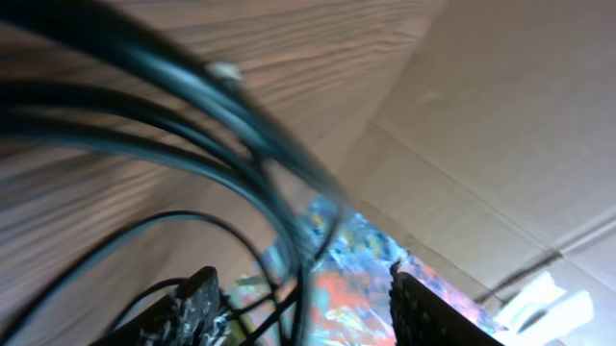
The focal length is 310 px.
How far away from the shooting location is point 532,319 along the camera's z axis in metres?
0.675

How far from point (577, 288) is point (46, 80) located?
824 millimetres

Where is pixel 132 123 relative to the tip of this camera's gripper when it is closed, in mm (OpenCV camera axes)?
(-56, -50, 4)

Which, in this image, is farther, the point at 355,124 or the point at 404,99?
the point at 404,99

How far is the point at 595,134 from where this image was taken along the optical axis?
0.479 m

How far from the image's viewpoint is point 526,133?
526 millimetres

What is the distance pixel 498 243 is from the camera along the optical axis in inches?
25.23

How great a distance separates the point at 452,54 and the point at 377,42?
0.308m

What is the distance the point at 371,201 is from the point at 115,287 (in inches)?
25.33

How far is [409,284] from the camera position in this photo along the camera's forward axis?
8.1 centimetres

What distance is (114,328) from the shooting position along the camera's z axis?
0.196 m

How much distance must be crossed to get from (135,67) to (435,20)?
0.555 metres

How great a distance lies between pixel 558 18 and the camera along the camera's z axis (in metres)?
0.443

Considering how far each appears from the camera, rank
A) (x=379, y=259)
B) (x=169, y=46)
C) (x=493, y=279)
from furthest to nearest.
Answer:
1. (x=379, y=259)
2. (x=493, y=279)
3. (x=169, y=46)

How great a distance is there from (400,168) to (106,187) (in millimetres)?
629

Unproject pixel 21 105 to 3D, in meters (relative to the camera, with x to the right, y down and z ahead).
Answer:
(-0.064, -0.015, 0.069)

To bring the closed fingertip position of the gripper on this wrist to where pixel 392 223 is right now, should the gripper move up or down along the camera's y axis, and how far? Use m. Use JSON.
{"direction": "down", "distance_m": 0.086}

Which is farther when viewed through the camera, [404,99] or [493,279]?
[493,279]

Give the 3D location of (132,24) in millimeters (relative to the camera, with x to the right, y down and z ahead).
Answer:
(-45, -38, 78)

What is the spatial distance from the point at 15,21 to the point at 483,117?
615 mm

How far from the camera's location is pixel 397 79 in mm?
583

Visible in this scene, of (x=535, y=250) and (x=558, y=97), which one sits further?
(x=535, y=250)

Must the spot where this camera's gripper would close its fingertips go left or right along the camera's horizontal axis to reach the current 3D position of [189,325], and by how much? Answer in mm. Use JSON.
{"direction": "left", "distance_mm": 27}

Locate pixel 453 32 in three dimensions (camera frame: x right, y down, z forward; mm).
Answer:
(241, -236, 516)

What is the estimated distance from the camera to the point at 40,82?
6.9cm

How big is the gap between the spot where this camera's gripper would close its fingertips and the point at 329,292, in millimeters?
998

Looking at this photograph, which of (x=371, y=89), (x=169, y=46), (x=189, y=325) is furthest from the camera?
(x=371, y=89)
